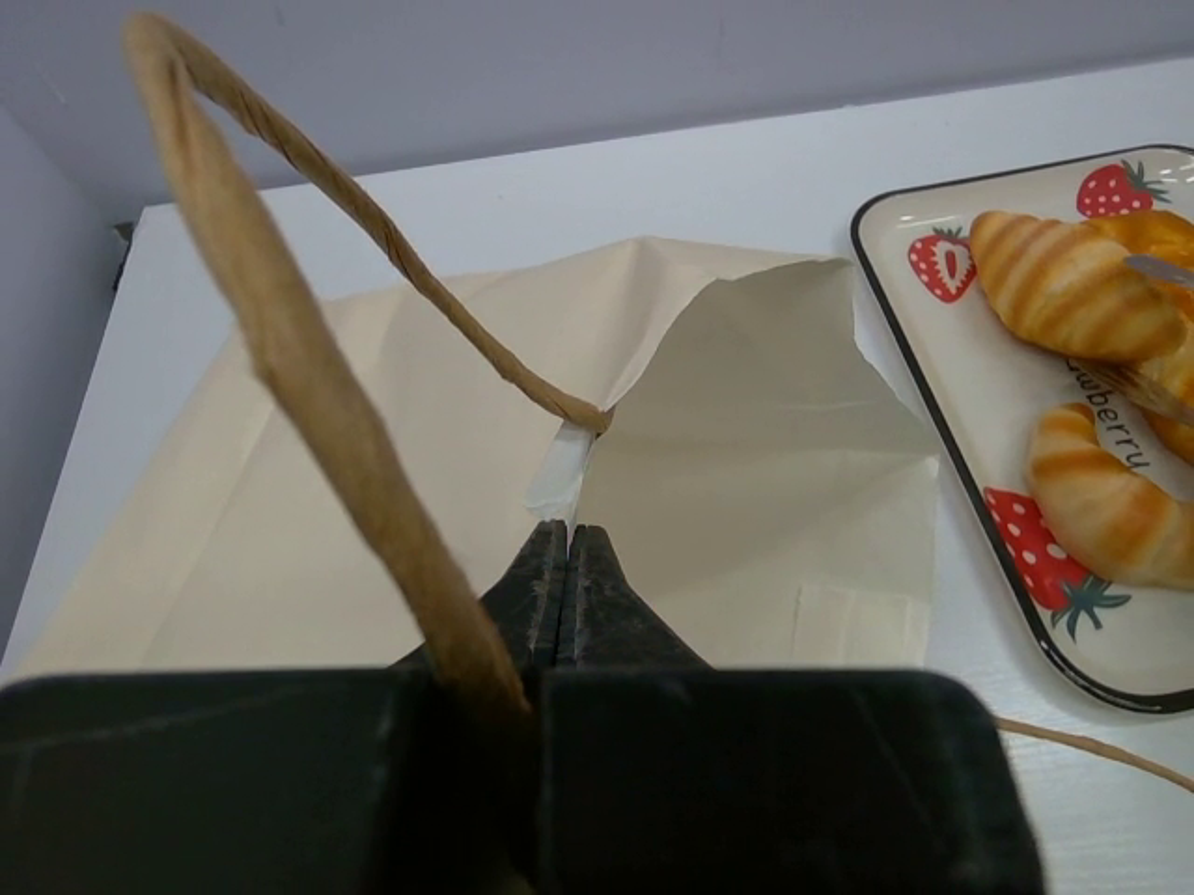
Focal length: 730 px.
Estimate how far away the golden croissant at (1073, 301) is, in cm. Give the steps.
True size ≈ 7.1 cm
Edge pixels: (1065, 353), (1087, 226)
Size in pixels = sqrt((1087 - 1065)^2 + (353 - 226)^2) = 129 px
Depth = focal length * true size / size in pixels = 730 * 7.1 / 129 = 40.2 cm
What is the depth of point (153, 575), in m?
0.393
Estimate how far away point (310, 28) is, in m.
0.495
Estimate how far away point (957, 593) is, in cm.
37.6
